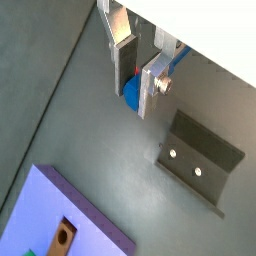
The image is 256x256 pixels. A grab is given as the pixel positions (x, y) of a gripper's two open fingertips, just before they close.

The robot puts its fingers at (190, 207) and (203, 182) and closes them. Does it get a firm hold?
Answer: Yes

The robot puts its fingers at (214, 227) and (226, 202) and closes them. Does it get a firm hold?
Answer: No

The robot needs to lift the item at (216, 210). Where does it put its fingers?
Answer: [[180, 194], [188, 176]]

